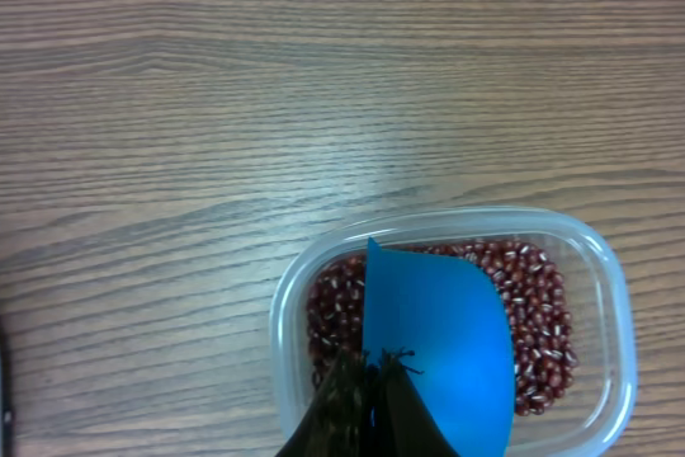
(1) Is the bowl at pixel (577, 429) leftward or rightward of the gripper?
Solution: Right.
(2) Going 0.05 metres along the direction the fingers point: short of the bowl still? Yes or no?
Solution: Yes.
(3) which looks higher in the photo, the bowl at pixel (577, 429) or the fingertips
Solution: The fingertips.
